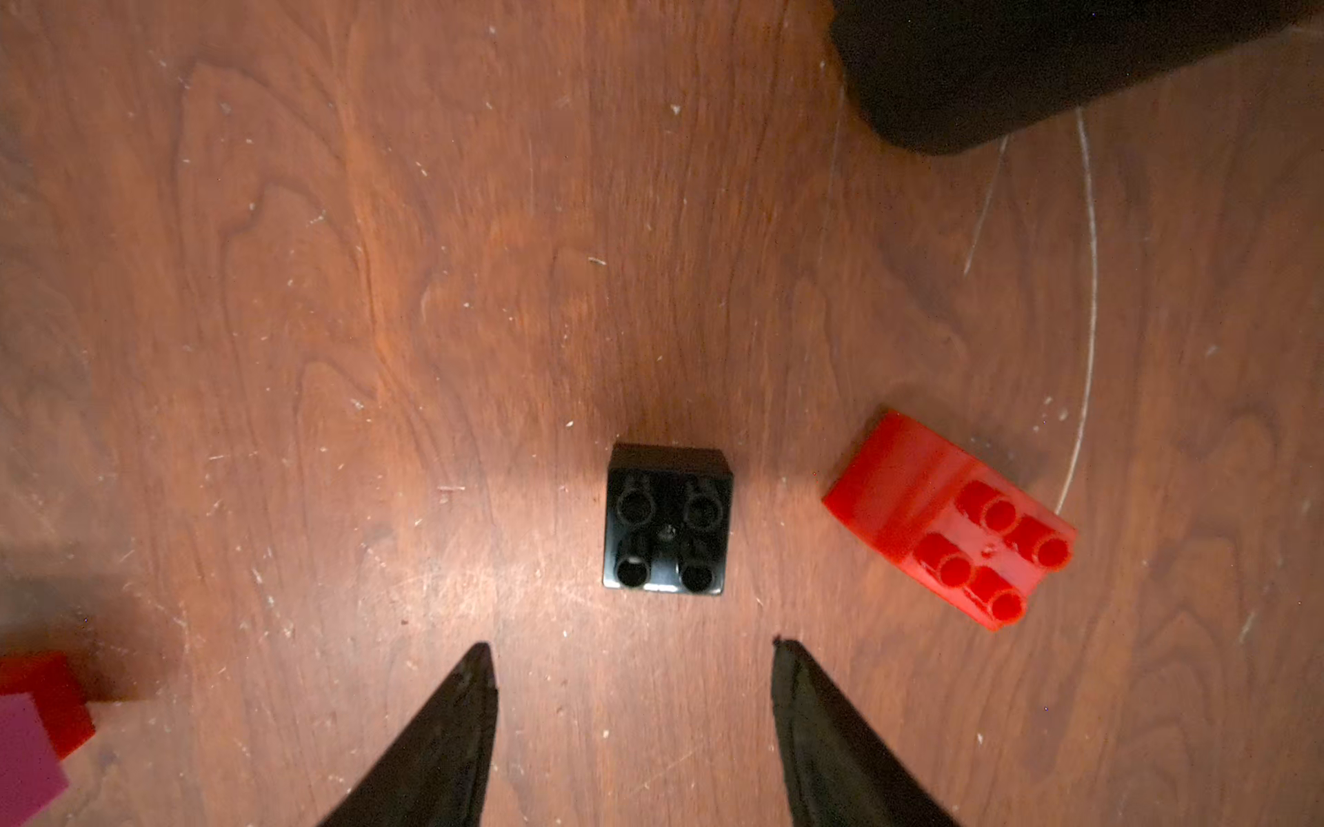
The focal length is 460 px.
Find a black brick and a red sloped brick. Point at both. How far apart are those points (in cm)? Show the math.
Black brick: pixel (667, 526), depth ≈ 11.9 cm
Red sloped brick: pixel (945, 519), depth ≈ 11.9 cm
Offset in the image plane ≈ 7.1 cm
Depth offset = 11.9 − 11.9 = 0.0 cm
Straight-line distance = √(offset in the image plane² + depth offset²) = √(7.1² + 0.0²) = 7.1 cm
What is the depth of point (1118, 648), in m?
0.144
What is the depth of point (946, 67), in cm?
8.1
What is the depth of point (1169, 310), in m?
0.125
